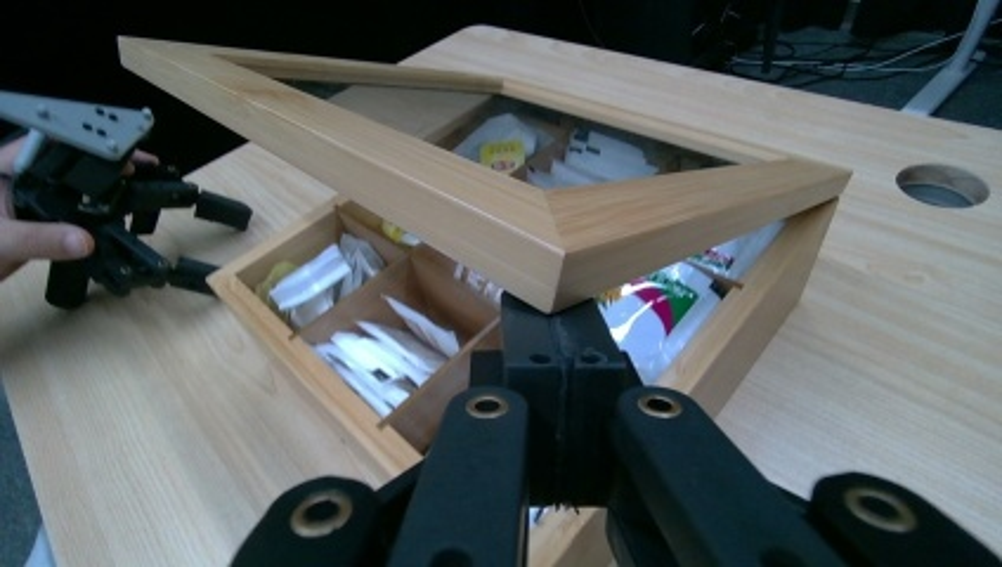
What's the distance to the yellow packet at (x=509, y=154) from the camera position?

0.326 m

